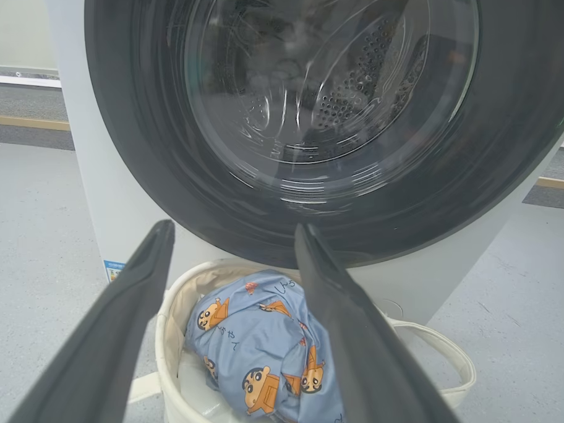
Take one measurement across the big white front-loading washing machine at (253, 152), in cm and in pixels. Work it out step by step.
Real size ~ 50.8 cm
Edge pixels: (76, 152), (551, 152)
Size in the image = 551 - 76 = 475 px
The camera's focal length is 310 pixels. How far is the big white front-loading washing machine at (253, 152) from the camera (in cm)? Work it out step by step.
Depth = focal length * real size / size in the image = 310 * 50.8 / 475 = 33.2 cm
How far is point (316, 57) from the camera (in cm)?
31.4
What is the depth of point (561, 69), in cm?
24.3
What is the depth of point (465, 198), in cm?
31.9
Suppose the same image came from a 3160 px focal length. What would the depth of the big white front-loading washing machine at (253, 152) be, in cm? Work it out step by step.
Depth = focal length * real size / size in the image = 3160 * 50.8 / 475 = 338.0 cm
